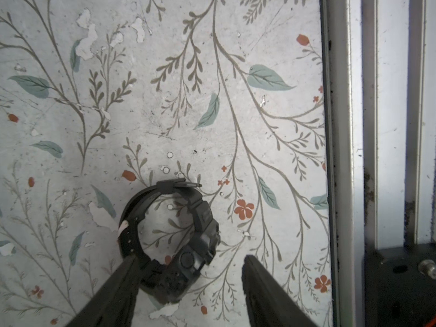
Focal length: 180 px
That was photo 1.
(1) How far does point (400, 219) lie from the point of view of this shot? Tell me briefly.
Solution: Depth: 0.158 m.
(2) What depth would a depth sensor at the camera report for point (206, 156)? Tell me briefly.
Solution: 0.139 m from the camera.
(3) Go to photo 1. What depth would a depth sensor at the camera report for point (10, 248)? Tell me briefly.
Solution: 0.141 m from the camera.
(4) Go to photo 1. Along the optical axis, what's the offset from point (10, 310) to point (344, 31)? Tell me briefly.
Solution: Something like -0.022 m.
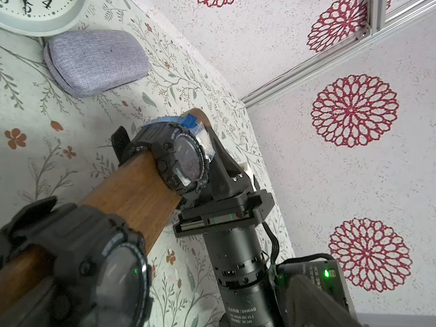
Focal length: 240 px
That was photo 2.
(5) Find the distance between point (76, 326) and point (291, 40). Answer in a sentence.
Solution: It comes to 0.774 m.
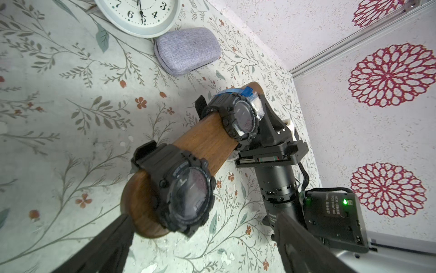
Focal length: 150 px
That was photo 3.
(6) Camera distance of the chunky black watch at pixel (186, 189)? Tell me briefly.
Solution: Estimated at 0.105 m.
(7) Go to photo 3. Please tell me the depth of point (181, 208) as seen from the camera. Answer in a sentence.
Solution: I'd estimate 0.099 m.
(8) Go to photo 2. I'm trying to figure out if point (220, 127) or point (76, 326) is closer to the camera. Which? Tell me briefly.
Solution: Closer: point (76, 326)
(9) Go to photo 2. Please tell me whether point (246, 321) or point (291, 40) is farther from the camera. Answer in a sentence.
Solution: Point (291, 40) is further away.
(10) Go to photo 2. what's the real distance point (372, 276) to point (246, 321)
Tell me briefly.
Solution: 0.628 m
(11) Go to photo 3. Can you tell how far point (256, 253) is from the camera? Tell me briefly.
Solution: Roughly 0.268 m from the viewpoint.
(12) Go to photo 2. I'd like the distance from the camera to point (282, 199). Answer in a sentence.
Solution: I'd estimate 0.855 m.
